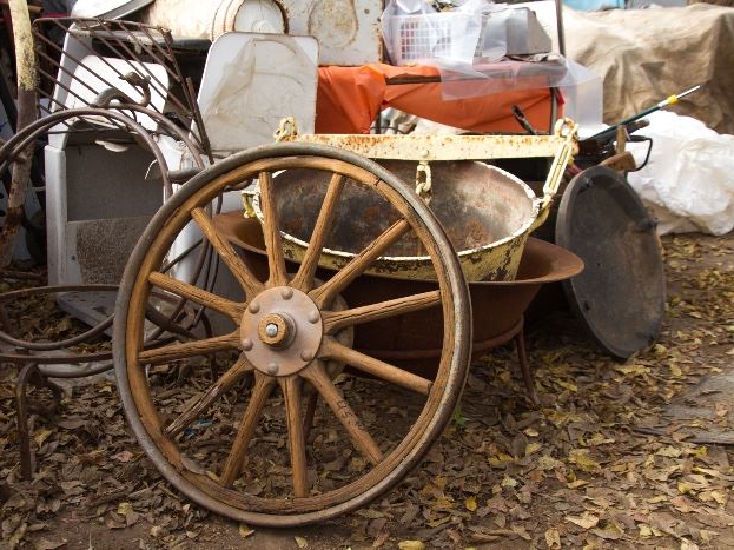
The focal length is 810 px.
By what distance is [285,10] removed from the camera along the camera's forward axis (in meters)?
4.10

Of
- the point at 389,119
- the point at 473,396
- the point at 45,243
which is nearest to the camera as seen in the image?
the point at 473,396

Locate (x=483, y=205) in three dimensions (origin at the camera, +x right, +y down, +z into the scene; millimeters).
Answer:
(506, -302, 3512)

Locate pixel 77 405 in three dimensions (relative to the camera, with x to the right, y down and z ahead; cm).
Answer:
(-119, 54, 328)

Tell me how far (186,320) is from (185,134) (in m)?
0.86

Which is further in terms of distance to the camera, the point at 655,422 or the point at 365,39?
the point at 365,39

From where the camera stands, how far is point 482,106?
16.7 feet

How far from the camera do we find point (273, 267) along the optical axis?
8.28 feet

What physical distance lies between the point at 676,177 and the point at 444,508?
408cm

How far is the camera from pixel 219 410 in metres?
3.26

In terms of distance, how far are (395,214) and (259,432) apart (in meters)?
1.14

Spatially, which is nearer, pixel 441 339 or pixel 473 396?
pixel 441 339

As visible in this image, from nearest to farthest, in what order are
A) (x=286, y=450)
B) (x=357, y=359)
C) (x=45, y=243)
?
1. (x=357, y=359)
2. (x=286, y=450)
3. (x=45, y=243)

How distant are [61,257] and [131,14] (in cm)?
137

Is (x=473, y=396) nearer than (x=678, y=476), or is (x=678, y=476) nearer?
(x=678, y=476)

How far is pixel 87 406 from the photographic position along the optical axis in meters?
3.27

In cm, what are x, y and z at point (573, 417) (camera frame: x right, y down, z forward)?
(87, 60, 342)

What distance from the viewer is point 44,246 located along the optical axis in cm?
465

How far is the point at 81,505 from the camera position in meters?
2.66

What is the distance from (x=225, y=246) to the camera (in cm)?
264

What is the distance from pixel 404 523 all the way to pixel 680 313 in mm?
2706

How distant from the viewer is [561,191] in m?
4.31

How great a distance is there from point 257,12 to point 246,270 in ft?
5.90
